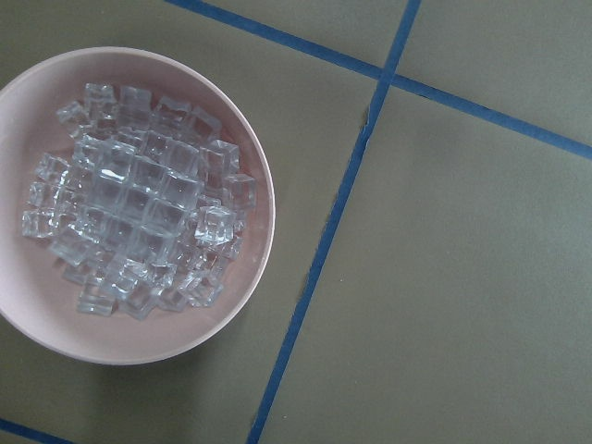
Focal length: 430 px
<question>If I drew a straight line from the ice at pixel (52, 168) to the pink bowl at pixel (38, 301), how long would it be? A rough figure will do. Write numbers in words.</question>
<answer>Ten centimetres.</answer>
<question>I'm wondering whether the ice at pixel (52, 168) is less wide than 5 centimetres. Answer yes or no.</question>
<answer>Yes.</answer>
